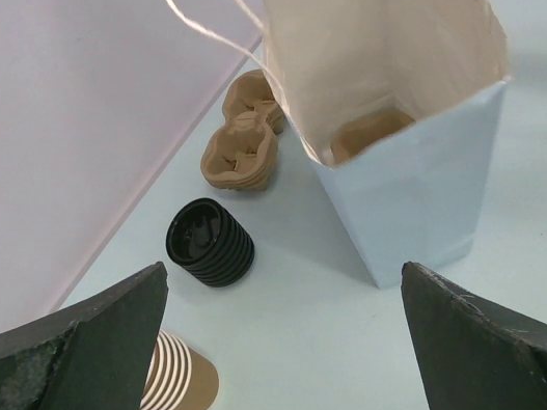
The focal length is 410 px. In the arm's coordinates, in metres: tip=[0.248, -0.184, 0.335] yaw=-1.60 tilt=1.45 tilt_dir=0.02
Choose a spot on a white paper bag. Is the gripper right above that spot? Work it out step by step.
White paper bag: at (360, 44)
Going straight down, the gripper lands at: (402, 401)
Gap right in the image ≈ 0.031 m, ignoring height (the point only appears left of the landing spot because of the viewpoint)
Gap up in the image ≈ 0.313 m
Image right, in the arm's axes = (cos(yaw), sin(yaw)) = (cos(-1.60), sin(-1.60)) = (-0.029, -1.000)
Image up, in the arm's axes = (-sin(yaw), cos(yaw)) = (1.000, -0.029)
Move = gap right * image right + gap up * image up = 0.031 * (-0.029, -1.000) + 0.313 * (1.000, -0.029) = (0.312, -0.040) m
New position = tip + move = (0.248, -0.184) + (0.312, -0.040) = (0.560, -0.224) m
Length of the move = sqrt(0.312^2 + (-0.040)^2) = 0.315 m
Lined up (within 0.02 m)? 0.315 >= 0.02, so no
